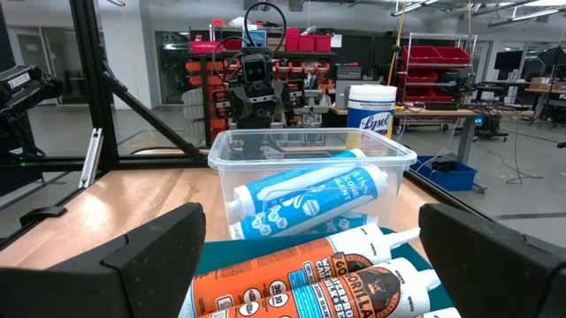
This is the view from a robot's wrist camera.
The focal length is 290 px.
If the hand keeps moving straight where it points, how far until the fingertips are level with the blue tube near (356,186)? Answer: 9.1 in.
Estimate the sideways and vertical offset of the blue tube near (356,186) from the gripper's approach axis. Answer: Right by 3.1 in and down by 4.0 in.
